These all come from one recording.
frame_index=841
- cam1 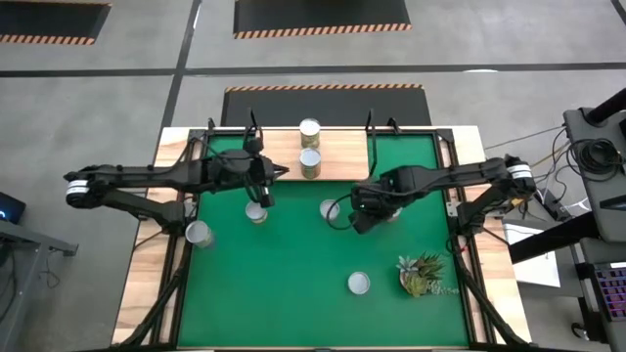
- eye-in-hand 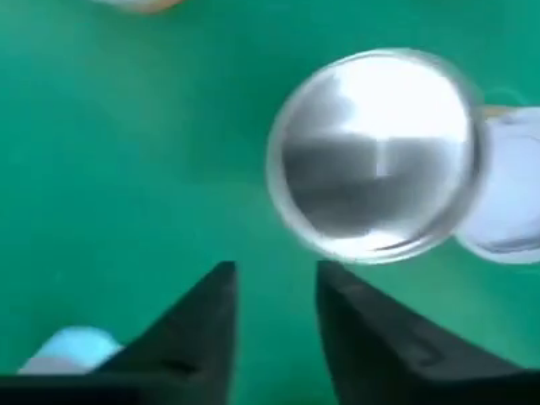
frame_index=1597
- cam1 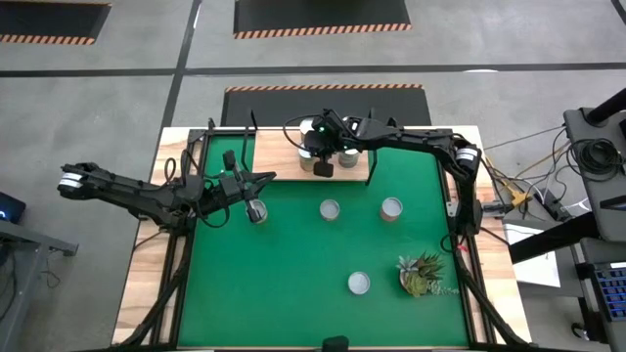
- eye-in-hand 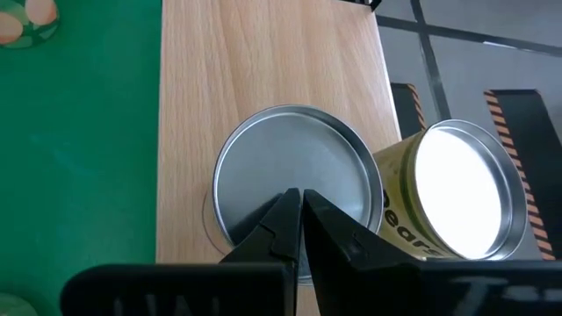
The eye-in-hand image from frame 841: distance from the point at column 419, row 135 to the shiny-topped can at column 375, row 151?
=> About 14 mm
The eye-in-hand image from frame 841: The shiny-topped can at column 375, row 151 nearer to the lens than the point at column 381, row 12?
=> Yes
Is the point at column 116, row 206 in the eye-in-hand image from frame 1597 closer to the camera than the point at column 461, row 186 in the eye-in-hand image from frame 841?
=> No
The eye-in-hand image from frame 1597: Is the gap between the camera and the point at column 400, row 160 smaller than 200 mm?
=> Yes
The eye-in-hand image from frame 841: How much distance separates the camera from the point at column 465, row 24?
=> About 223 mm
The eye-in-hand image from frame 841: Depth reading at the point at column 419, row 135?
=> About 146 mm
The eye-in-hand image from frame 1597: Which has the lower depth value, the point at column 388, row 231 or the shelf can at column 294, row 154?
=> The shelf can at column 294, row 154
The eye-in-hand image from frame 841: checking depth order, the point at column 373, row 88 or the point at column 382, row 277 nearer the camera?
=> The point at column 373, row 88
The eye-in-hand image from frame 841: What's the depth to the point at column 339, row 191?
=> About 150 mm
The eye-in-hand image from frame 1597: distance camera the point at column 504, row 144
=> About 1555 mm
